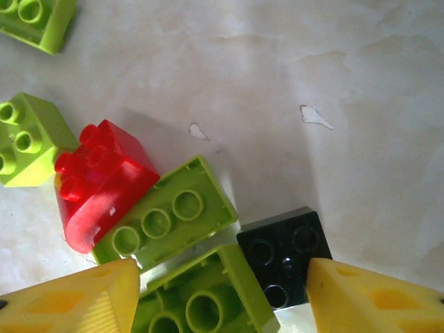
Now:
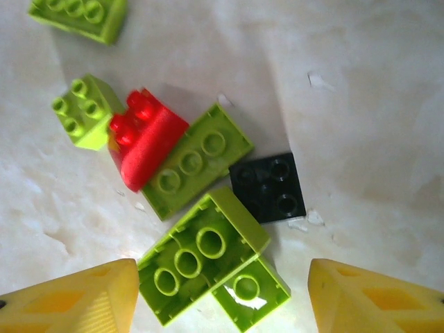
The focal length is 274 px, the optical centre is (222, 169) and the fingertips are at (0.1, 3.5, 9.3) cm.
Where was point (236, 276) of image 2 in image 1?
out of view
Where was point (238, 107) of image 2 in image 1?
[215, 142]
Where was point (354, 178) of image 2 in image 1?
[351, 237]
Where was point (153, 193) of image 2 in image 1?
[106, 253]
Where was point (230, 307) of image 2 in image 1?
out of view
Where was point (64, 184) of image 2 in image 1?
out of view
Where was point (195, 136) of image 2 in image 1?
[166, 190]
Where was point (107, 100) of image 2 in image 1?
[48, 129]
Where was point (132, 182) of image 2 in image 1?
[77, 242]
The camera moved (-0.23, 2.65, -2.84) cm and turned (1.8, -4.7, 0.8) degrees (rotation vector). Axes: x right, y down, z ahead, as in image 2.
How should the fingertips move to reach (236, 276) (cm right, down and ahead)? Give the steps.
Same point in image 1: out of view, so can't triangulate
Depth by eye ≈ 13.0 cm
Right of the camera = (x − centre x) × depth ÷ focal length = (236 − 222) × 13.0 ÷ 274 = 0.7 cm
Down from the camera = (y − centre y) × depth ÷ focal length = (276 − 169) × 13.0 ÷ 274 = 5.1 cm
From the fingertips = (right, down, depth) − fingertips = (0.7, 5.1, 13.0) − (0.1, 3.5, 9.3) = (0.6, 1.6, 3.7) cm
Between the fingers? no
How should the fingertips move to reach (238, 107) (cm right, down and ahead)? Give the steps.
Same point in image 1: (215, 142)
Lens distortion: small
Corrected for the turn = (215, 142) rotated by (-1.8, 4.7, -0.8) degrees = (237, 151)
Disparity in y = 151 − 107 = 44 px
Pixels from centre = 151 − 169 = -18 px
Depth = (focal length × move down − pixels from centre × move ahead) ÷ disparity = (274 × 2.65 − (-18) × (-2.84)) ÷ 44 = (726.1 − 51.12) ÷ 44 = 674.98 ÷ 44 = 15.3 cm
Right of the camera = (x − centre x) × depth ÷ focal length = (238 − 222) × 15.3 ÷ 274 = 0.9 cm
Down from the camera = (y − centre y) × depth ÷ focal length = (107 − 169) × 15.3 ÷ 274 = -3.5 cm
From the fingertips = (right, down, depth) − fingertips = (0.9, -3.5, 15.3) − (0.1, 3.5, 9.3) = (0.8, -7.0, 6.0) cm
Between the fingers? no
